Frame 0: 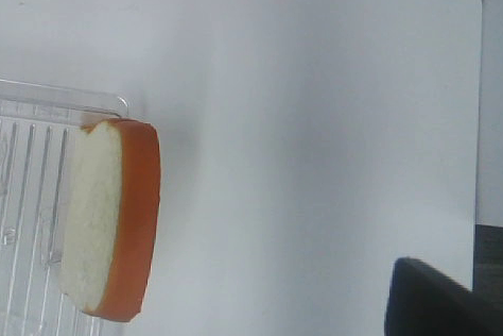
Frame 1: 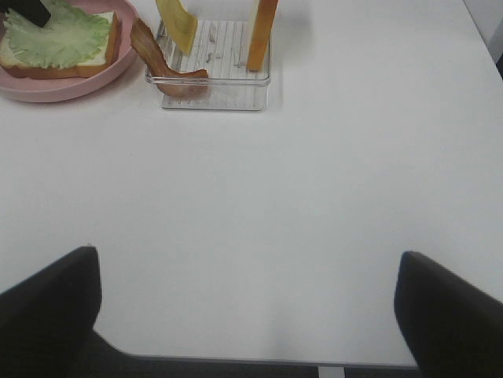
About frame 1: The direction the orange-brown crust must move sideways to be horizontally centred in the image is right.
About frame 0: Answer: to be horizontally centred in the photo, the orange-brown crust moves right.
